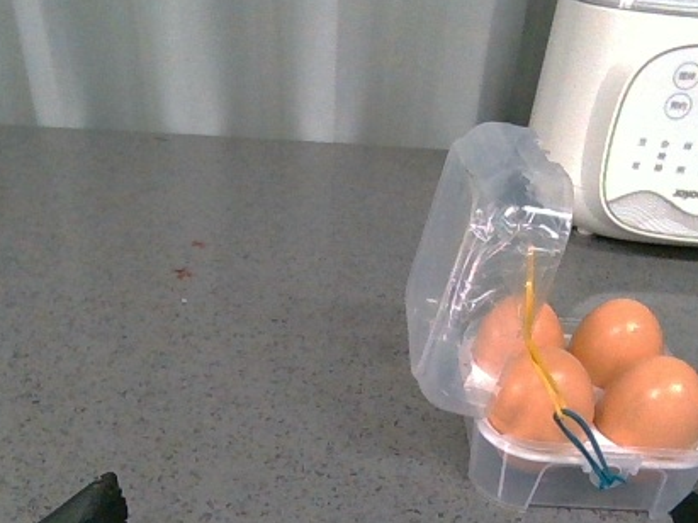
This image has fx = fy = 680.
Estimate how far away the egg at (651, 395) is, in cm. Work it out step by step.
True size: about 3.7 cm
Opposite edges: (650, 448), (653, 356)
Apparent size = sqrt((653 - 650)^2 + (448 - 356)^2) = 92 px
Depth = focal length * true size / apparent size = 680 * 3.7 / 92 = 27.3 cm
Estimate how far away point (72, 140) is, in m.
0.711
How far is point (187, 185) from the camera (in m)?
0.604
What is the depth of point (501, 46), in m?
0.679
